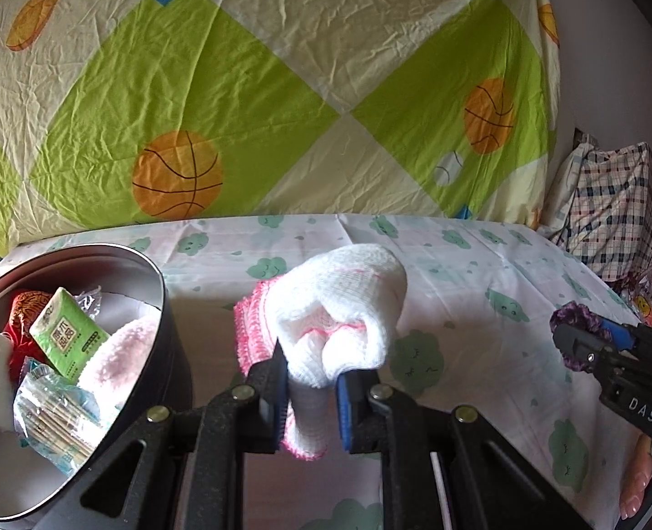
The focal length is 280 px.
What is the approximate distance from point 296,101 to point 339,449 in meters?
0.388

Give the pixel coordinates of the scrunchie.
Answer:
(575, 317)

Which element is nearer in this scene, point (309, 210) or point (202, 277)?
point (202, 277)

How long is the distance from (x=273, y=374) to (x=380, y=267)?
0.180ft

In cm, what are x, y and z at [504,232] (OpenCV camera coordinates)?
(35.8, -6.5, 47.0)

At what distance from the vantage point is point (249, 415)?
0.229ft

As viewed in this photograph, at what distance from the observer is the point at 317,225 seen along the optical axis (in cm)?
41.5

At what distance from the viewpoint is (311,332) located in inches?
3.96

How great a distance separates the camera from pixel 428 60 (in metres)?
0.329

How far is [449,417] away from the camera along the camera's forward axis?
68 mm

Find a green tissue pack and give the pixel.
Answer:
[68,333]

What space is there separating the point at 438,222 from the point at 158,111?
48.2 centimetres

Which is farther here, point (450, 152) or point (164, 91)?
point (450, 152)

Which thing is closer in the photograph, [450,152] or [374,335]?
[374,335]

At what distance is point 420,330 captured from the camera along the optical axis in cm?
23.3

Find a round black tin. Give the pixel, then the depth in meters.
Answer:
(171,322), 0.146 meters

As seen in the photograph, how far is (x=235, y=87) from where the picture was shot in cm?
29.7

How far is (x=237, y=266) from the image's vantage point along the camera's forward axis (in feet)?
1.009

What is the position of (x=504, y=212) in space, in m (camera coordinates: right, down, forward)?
(0.400, -0.118, 0.522)

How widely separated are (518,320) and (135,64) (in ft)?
1.877
